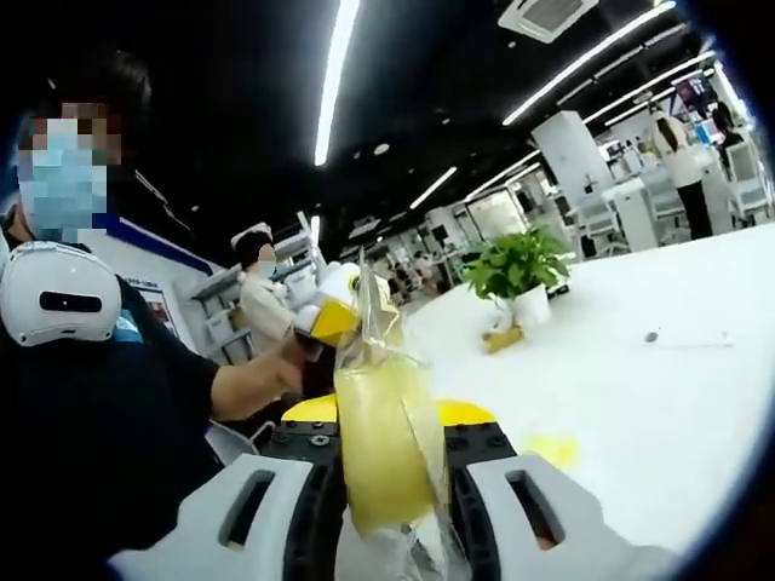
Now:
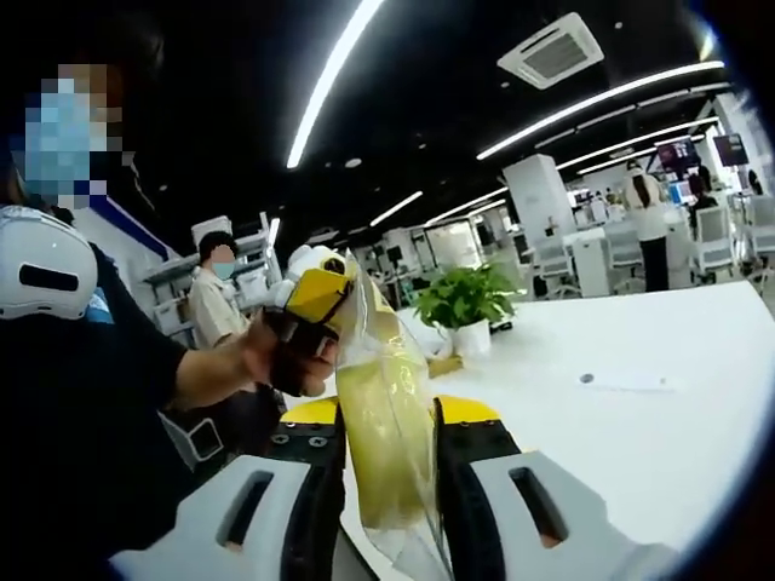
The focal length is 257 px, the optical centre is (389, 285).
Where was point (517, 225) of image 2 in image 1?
[556, 187]
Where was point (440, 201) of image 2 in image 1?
[475, 174]
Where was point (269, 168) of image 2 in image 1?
[297, 169]
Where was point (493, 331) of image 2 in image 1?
[550, 296]
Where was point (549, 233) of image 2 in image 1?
[588, 190]
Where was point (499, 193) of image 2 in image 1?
[532, 156]
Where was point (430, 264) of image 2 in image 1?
[477, 239]
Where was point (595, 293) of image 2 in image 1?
[643, 248]
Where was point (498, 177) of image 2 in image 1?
[528, 140]
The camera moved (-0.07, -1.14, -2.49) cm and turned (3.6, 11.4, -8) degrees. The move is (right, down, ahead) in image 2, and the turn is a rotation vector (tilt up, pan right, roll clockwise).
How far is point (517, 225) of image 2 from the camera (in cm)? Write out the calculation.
Same point in image 1: (556, 187)
Lens distortion: too large to triangulate
Estimated depth ≈ 499.2 cm
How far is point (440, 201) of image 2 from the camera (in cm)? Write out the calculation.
Same point in image 1: (475, 174)
Lens distortion: too large to triangulate
Estimated depth ≈ 534.2 cm
